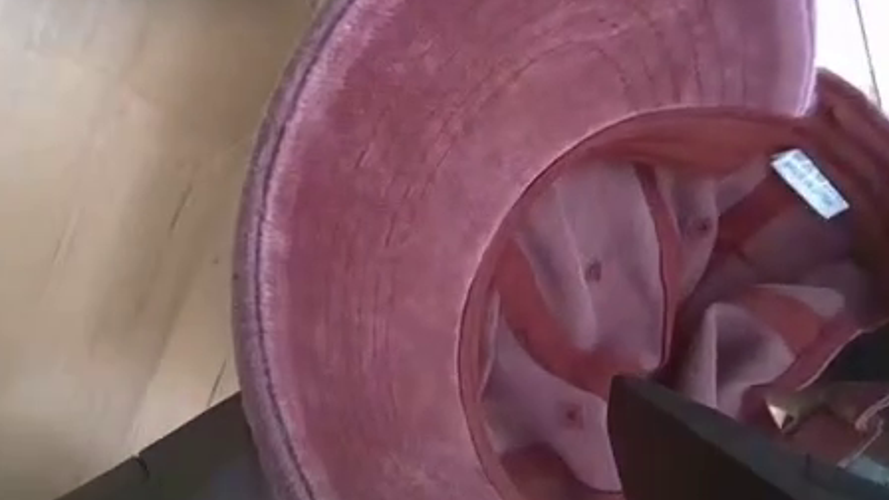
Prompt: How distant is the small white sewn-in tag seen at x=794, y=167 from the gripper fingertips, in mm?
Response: Roughly 191 mm.

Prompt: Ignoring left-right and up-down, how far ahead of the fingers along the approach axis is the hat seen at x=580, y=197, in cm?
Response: The hat seen at x=580, y=197: 8.8 cm.

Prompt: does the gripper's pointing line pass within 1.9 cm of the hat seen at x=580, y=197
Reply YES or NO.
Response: NO.

